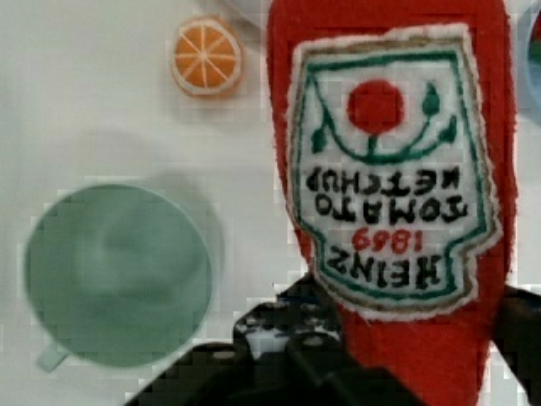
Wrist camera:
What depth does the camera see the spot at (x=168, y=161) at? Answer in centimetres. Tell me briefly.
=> About 39.4 cm.
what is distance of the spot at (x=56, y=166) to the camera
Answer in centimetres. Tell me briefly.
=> 39.9 cm from the camera.
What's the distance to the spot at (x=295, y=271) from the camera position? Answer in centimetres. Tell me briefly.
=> Its depth is about 38.3 cm.
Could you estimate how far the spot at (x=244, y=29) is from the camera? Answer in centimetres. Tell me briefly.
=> 39.3 cm or so.
